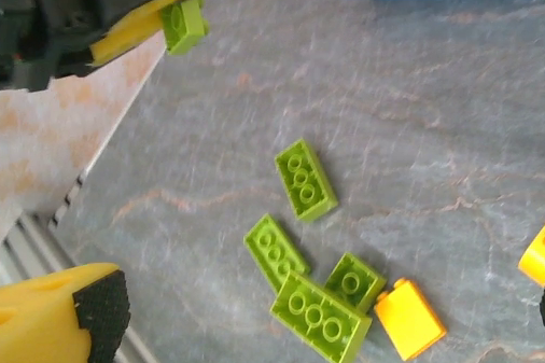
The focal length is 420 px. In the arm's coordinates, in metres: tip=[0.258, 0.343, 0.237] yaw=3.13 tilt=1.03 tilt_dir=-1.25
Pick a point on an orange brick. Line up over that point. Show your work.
Orange brick: pixel (409, 322)
Where the gripper would land: (502, 323)
Error right in the image ≈ -0.055 m
Error up in the image ≈ 0.002 m
Image right, in the arm's axes = (cos(yaw), sin(yaw)) = (cos(3.13), sin(3.13)) = (-1.000, 0.012)
Image up, in the arm's axes = (-sin(yaw), cos(yaw)) = (-0.012, -1.000)
Move = error right × image right + error up × image up = -0.055 × (-1.000, 0.012) + 0.002 × (-0.012, -1.000) = (0.055, -0.003) m
New position = tip + move = (0.258, 0.343) + (0.055, -0.003) = (0.313, 0.340) m
Length of the move = √(0.055² + (-0.003)²) = 0.055 m
Lined up before the move (within 0.02 m)? 0.055 ≥ 0.02, so no
